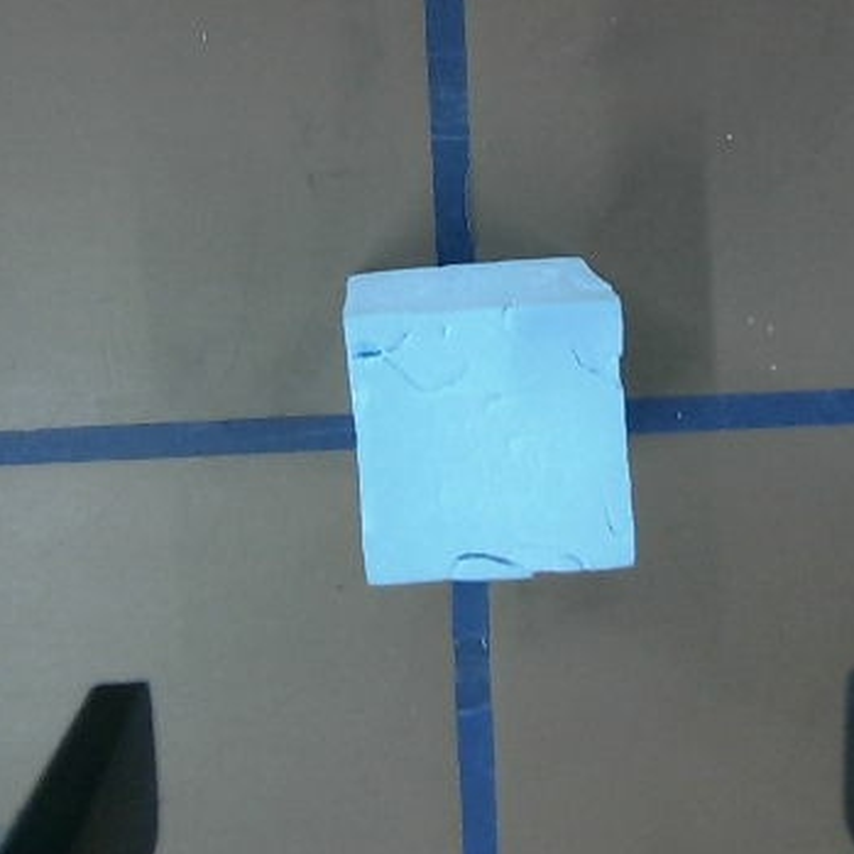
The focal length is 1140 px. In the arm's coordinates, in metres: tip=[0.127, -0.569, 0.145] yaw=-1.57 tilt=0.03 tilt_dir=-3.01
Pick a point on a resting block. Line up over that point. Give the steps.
Resting block: at (488, 400)
Spot straight below the gripper: (465, 504)
Gap right in the picture ≈ 0.005 m
Gap up in the picture ≈ 0.023 m
Picture right, in the arm's axes = (cos(yaw), sin(yaw)) = (cos(-1.57), sin(-1.57)) = (0.001, -1.000)
Picture up, in the arm's axes = (-sin(yaw), cos(yaw)) = (1.000, 0.001)
Move = gap right × picture right + gap up × picture up = 0.005 × (0.001, -1.000) + 0.023 × (1.000, 0.001) = (0.023, -0.005) m
Goal = tip + move = (0.127, -0.569) + (0.023, -0.005) = (0.150, -0.574) m
Length of the move = √(0.023² + (-0.005)²) = 0.024 m
Lined up already (within 0.02 m)? 0.024 ≥ 0.02, so no
